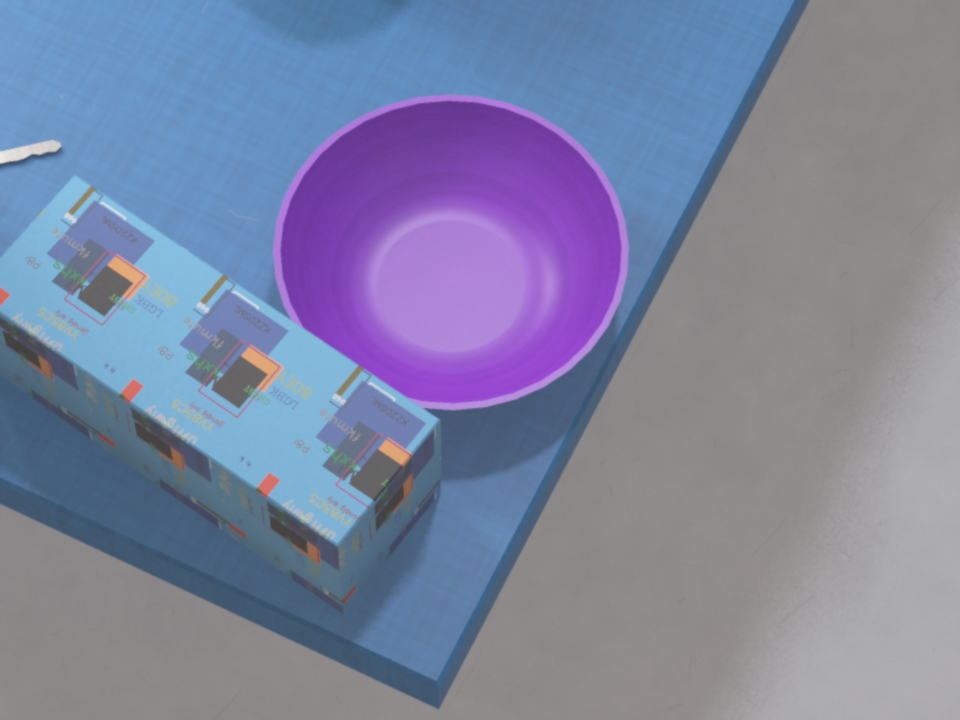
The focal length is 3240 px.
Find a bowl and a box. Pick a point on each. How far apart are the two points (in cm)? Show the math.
Bowl: pixel (453, 249), depth ≈ 143.4 cm
Box: pixel (214, 394), depth ≈ 132.4 cm
Difference across the image ≈ 11.5 cm
Depth difference = 143.4 - 132.4 = 11.0 cm
Distance = sqrt(difference across the image^2 + depth difference^2) = sqrt(11.5^2 + 11.0^2) = 15.9 cm
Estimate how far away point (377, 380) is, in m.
1.327
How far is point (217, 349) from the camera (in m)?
1.332
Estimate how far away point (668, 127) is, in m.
1.467
